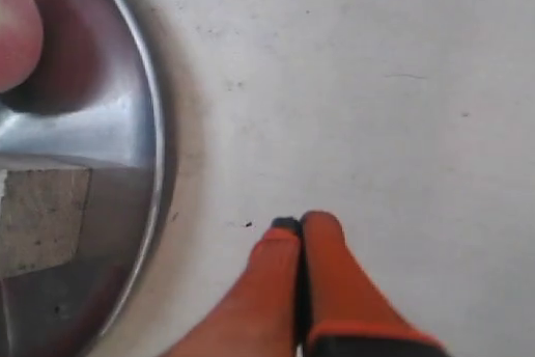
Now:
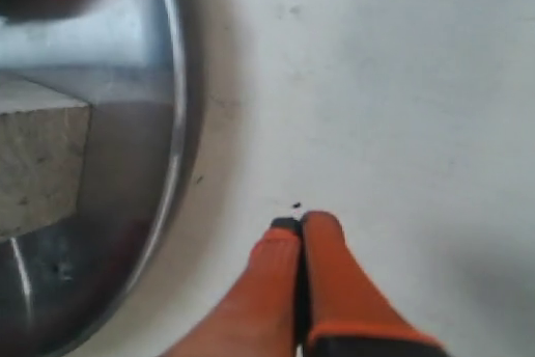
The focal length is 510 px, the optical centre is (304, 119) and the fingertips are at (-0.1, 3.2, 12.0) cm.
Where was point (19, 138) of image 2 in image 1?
[38, 191]
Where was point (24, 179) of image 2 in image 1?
[40, 224]
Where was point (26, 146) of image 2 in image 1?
[43, 198]
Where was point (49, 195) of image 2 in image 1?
[56, 240]
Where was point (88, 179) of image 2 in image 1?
[86, 229]
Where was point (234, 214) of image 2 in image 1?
[203, 240]
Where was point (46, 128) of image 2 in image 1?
[58, 184]
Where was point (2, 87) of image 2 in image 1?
[23, 159]
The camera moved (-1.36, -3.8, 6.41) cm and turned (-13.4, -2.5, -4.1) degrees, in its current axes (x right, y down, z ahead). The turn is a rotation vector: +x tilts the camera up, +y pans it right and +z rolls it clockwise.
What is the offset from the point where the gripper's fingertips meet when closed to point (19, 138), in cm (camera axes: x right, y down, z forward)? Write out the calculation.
In image 1: (38, 191)
Lens distortion: small
Corrected for the turn = (38, 191) rotated by (13.4, 2.5, 4.1) degrees = (66, 53)
Disparity in y = 53 - 138 = -85 px
Pixels from centre = 53 - 119 = -66 px
Depth = (focal length * move down - pixels from centre * move ahead) / disparity = (510 * (-3.8) - (-66) * 6.41) / (-85) = (-1938 - (-423.06)) / (-85) = -1514.94 / (-85) = 17.8 cm
Right of the camera = (x - centre x) * depth / focal length = (19 - 304) * 17.8 / 510 = -9.9 cm
Down from the camera = (y - centre y) * depth / focal length = (138 - 119) * 17.8 / 510 = 0.7 cm
Offset = (right, down, depth) - fingertips = (-9.9, 0.7, 17.8) - (-0.1, 3.2, 12.0) = (-9.8, -2.5, 5.8) cm
If I closed now, would that point be between the fingertips? no
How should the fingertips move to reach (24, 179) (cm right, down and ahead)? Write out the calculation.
In image 1: (40, 224)
Lens distortion: small
Corrected for the turn = (40, 224) rotated by (13.4, 2.5, 4.1) degrees = (69, 85)
Disparity in y = 85 - 179 = -94 px
Pixels from centre = 85 - 119 = -34 px
Depth = (focal length * move down - pixels from centre * move ahead) / disparity = (510 * (-3.8) - (-34) * 6.41) / (-94) = (-1938 - (-217.94)) / (-94) = -1720.06 / (-94) = 18.3 cm
Right of the camera: about -9.9 cm
Down from the camera: about 2.1 cm
Offset = (right, down, depth) - fingertips = (-9.9, 2.1, 18.3) - (-0.1, 3.2, 12.0) = (-9.8, -1.1, 6.3) cm
If I closed now, would that point be between the fingertips? no
